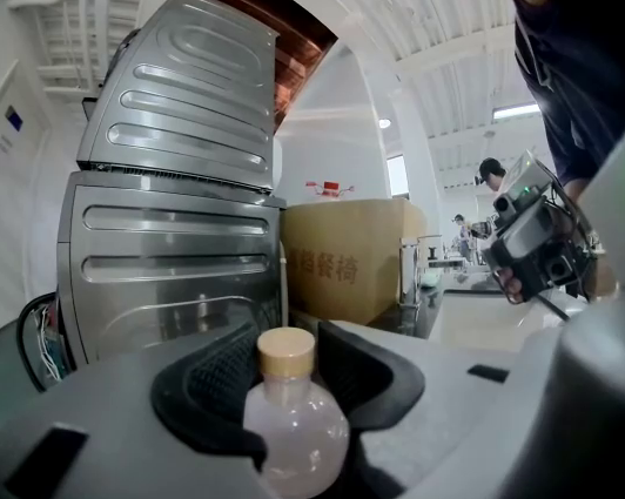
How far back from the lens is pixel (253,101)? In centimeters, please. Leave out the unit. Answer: 41
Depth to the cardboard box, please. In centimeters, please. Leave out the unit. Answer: 59
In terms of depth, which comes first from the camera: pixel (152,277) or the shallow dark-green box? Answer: no shallow dark-green box in this image
